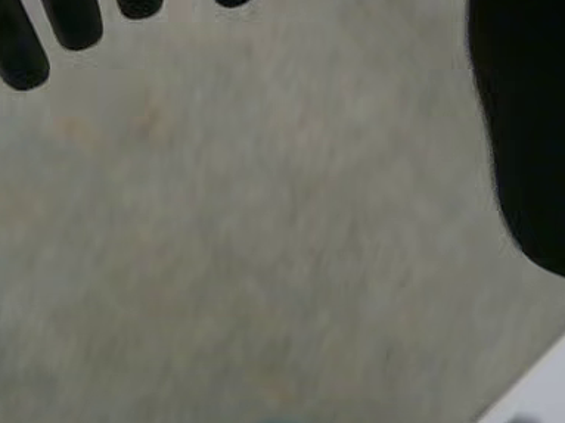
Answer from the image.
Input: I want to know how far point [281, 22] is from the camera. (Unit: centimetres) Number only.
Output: 54.4
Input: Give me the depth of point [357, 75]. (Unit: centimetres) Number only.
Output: 55.8
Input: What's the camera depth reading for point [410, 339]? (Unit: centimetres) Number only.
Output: 54.7
